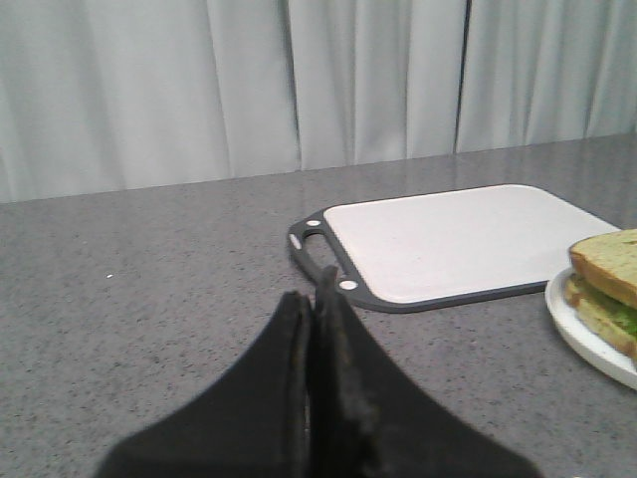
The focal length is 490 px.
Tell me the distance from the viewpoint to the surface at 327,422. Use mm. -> 87 millimeters
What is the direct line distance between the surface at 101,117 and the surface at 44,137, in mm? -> 85 millimeters
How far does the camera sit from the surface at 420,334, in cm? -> 40.4 centimeters
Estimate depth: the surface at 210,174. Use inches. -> 31.1 inches
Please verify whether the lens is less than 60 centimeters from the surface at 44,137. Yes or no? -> no
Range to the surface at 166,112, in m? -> 0.739 meters
